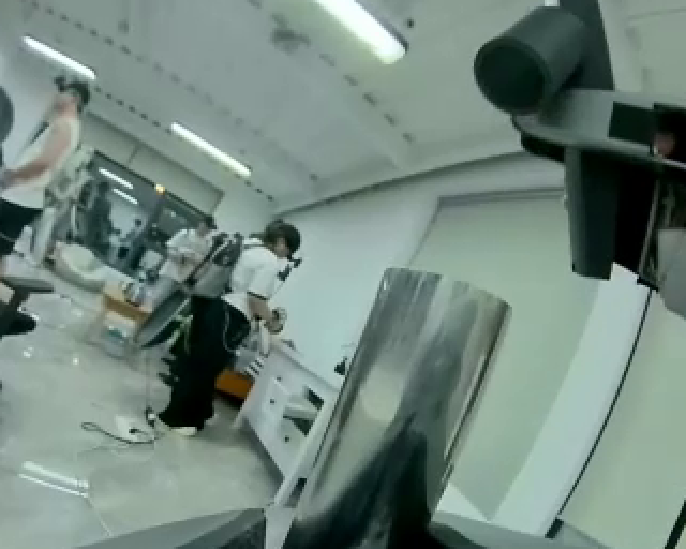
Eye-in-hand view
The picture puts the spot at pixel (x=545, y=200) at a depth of 2.12 m.
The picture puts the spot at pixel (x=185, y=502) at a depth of 1.08 m.
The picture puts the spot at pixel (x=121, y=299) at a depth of 2.62 m.
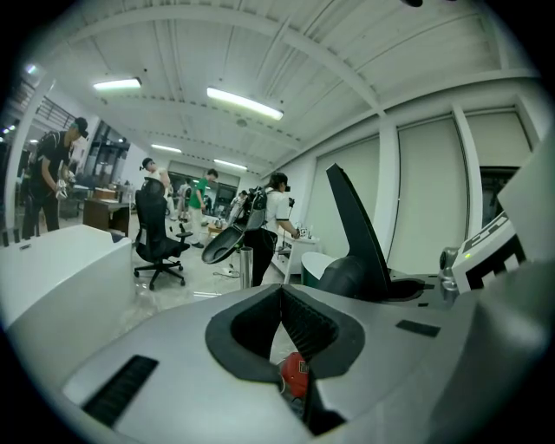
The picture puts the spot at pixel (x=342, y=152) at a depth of 2.17 m.
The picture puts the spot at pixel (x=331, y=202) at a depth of 2.25 m.
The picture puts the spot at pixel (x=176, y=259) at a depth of 1.74 m.
